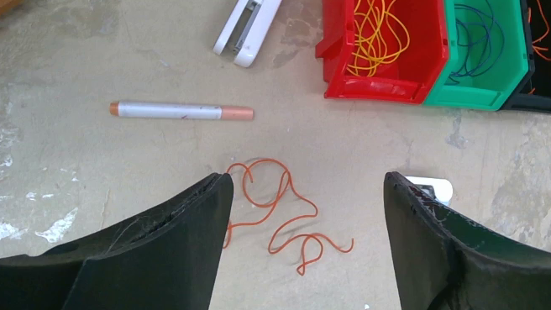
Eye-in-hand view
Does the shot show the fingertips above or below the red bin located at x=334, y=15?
Below

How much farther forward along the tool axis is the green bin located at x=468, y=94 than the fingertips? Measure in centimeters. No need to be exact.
23 cm

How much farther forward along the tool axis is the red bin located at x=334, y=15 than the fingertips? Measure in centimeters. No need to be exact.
25 cm

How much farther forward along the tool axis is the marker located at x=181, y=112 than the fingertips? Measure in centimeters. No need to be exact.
14 cm

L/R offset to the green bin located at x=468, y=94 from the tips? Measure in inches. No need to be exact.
Right: 7 in

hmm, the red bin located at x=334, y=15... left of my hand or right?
Right

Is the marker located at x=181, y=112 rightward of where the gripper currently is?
No

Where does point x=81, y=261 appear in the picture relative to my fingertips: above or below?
Below

